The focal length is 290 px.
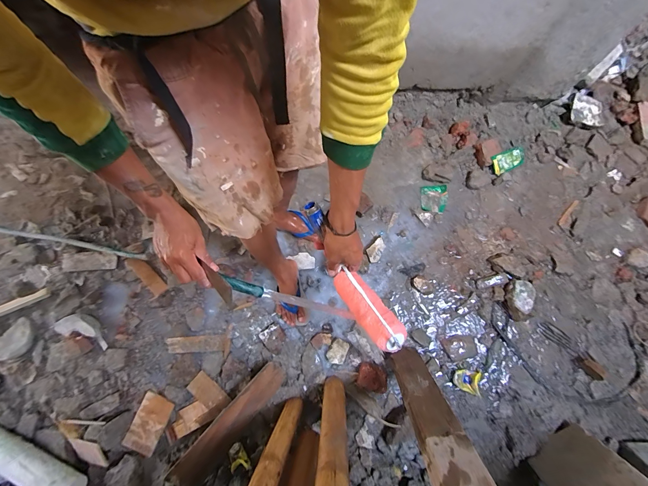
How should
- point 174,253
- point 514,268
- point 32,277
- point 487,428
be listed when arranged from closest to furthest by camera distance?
point 174,253
point 487,428
point 514,268
point 32,277

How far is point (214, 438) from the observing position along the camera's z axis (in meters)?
0.93

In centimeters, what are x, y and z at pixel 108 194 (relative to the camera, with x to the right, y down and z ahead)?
(-91.4, -20.5, 123.3)

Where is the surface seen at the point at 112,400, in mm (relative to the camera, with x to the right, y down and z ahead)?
(-745, 557, 1023)

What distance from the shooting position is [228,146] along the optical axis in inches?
19.68

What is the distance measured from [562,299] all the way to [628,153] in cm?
72.4

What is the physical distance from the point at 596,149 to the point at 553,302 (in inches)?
27.32

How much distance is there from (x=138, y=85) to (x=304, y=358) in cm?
89.8

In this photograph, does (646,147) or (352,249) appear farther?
(646,147)

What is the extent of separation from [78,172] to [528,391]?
195.3 centimetres

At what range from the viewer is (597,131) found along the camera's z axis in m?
1.22

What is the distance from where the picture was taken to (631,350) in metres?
1.00

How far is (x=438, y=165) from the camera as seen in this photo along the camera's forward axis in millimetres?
1167

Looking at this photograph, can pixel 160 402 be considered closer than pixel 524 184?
Yes

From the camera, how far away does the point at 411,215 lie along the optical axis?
1158 mm

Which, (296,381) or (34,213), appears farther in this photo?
(34,213)

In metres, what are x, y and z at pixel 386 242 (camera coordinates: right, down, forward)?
(0.243, -0.002, 1.128)

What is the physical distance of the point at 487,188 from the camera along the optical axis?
1183 mm

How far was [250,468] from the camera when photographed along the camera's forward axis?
939 mm

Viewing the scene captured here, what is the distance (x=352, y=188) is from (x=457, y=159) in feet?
3.17

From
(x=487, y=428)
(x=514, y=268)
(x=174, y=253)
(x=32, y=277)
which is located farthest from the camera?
(x=32, y=277)

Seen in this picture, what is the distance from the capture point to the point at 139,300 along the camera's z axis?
44.02 inches

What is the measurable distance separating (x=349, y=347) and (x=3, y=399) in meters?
1.27
